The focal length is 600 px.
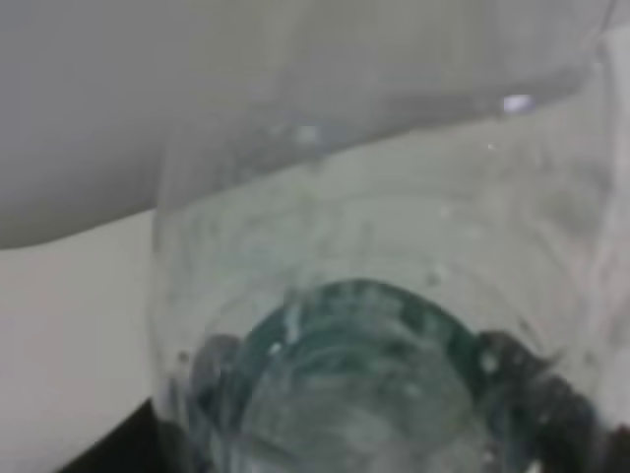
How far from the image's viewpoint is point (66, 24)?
0.634 feet

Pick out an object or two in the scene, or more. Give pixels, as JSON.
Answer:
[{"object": "bottle", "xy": [374, 326]}]

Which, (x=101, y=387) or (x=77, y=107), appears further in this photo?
(x=77, y=107)

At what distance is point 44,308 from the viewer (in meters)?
0.148

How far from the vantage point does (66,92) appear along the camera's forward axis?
0.676 feet

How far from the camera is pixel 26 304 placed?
0.487 ft

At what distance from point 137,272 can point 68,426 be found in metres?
0.047

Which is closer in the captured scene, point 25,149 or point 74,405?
point 74,405

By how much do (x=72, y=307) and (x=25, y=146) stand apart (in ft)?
0.279

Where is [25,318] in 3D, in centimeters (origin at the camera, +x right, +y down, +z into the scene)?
(-6.9, 2.1, 14.5)

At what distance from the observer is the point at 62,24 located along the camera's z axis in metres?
0.193

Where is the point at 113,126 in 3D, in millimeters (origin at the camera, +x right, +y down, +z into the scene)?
(-72, -38, 218)

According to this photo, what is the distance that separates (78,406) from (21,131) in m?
0.117

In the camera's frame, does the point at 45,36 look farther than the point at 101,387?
Yes

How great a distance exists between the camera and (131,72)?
0.213m

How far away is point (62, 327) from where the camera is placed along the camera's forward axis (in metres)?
0.143

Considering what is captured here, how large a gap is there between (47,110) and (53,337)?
0.319 feet

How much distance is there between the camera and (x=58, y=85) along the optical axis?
20.4cm
